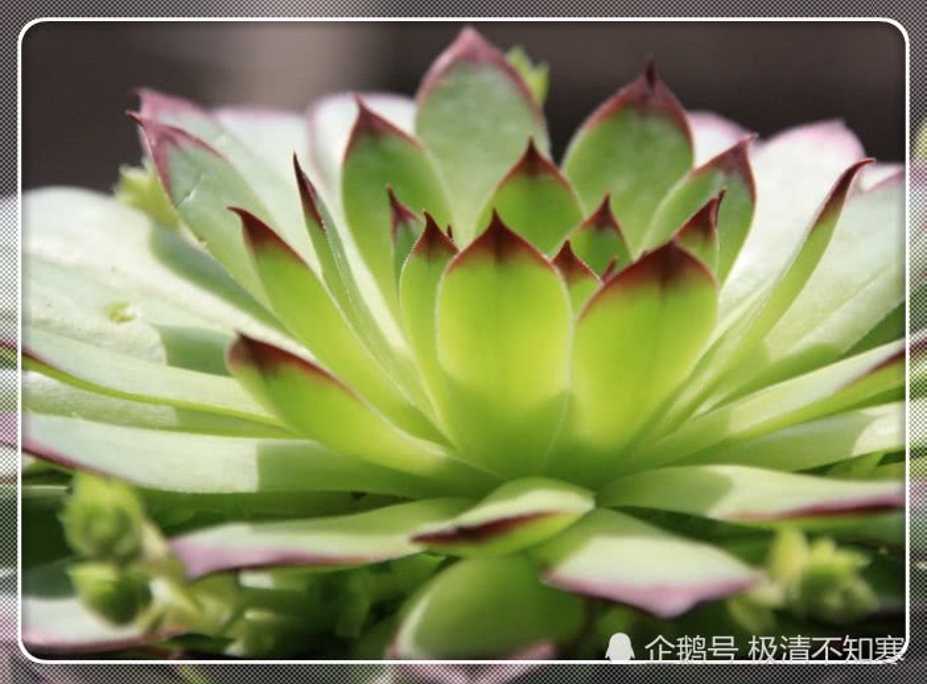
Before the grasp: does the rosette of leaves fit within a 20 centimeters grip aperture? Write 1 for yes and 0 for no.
1
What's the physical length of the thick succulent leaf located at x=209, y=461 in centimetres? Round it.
4 centimeters.
